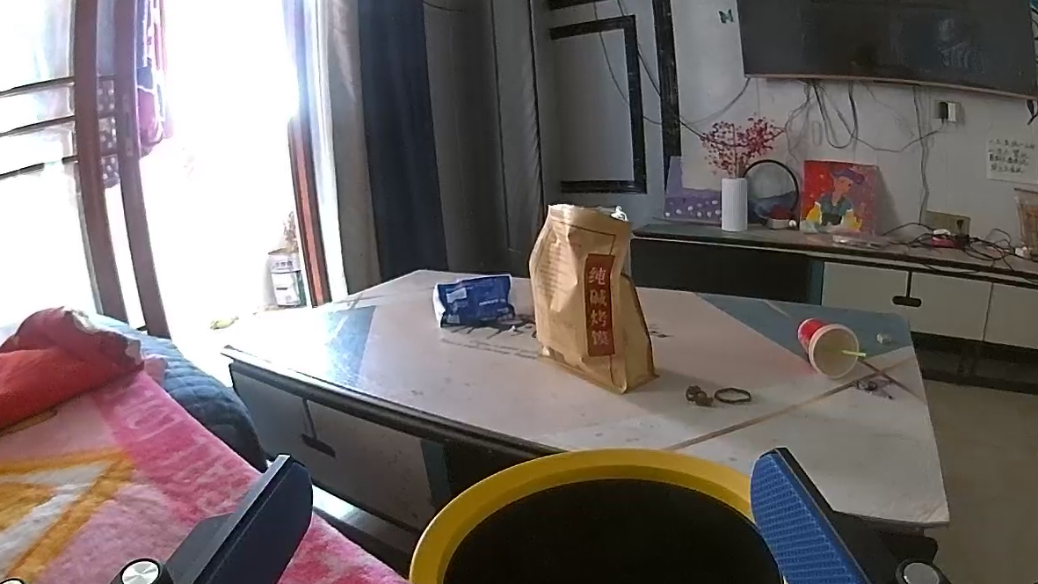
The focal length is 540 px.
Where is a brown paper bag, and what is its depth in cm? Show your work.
Location: (591, 311)
Opposite edges: (570, 205), (602, 384)
Apparent span = sqrt((602 - 570)^2 + (384 - 205)^2) = 182 px
True span: about 25.9 cm
Depth = focal length * true span / apparent span = 540 * 25.9 / 182 = 76.8 cm
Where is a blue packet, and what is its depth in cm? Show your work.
Location: (475, 300)
Opposite edges: (435, 306), (508, 298)
Apparent span = sqrt((508 - 435)^2 + (306 - 298)^2) = 73 px
True span: about 15.0 cm
Depth = focal length * true span / apparent span = 540 * 15.0 / 73 = 111.0 cm
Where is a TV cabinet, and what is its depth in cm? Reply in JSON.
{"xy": [965, 294], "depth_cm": 134.3}
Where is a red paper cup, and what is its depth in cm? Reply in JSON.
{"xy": [829, 344], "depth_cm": 71.7}
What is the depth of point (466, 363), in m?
0.90
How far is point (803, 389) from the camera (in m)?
0.70
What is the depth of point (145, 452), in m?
0.38
